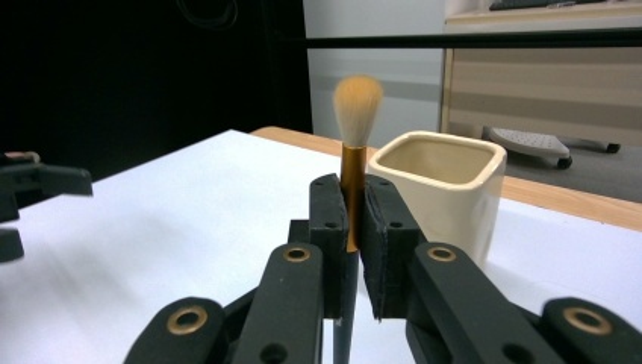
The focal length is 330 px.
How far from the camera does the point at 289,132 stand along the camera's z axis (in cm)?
69.6

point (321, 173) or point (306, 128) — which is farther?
point (306, 128)

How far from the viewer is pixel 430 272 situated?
65 millimetres

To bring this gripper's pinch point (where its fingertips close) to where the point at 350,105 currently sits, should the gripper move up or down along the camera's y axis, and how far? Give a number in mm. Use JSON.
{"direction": "up", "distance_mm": 27}

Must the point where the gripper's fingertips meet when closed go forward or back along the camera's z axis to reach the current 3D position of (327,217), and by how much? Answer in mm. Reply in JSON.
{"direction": "back", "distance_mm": 30}

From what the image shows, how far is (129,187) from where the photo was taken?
1.607 ft

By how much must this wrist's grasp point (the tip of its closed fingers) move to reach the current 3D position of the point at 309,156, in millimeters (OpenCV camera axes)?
(-26, -46, 412)

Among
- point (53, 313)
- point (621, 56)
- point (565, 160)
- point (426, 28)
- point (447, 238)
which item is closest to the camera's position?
point (447, 238)

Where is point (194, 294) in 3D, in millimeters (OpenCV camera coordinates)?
(-109, 98, 284)

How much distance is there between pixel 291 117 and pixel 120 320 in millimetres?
1455

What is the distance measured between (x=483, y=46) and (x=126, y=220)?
0.997 meters

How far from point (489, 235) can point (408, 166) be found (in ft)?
0.273

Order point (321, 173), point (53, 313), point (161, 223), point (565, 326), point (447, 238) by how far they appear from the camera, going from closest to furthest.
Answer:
1. point (565, 326)
2. point (447, 238)
3. point (53, 313)
4. point (161, 223)
5. point (321, 173)

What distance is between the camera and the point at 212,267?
31.4 centimetres

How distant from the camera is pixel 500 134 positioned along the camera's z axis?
68.30 inches

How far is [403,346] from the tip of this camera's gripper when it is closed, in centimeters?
16.0

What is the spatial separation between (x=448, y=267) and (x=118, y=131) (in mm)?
1433

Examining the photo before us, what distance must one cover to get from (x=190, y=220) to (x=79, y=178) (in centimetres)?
12.7

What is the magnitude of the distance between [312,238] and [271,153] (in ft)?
1.574

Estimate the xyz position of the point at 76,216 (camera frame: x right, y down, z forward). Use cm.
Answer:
(-31.8, 4.5, 42.6)

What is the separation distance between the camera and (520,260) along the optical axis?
0.282 metres

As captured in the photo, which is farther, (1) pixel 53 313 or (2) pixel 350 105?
(1) pixel 53 313

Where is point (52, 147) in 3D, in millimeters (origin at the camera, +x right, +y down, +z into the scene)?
(-911, -114, 1109)

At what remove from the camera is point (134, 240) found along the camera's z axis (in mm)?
365

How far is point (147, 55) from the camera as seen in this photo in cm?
125.7

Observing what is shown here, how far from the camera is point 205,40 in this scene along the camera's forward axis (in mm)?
1404
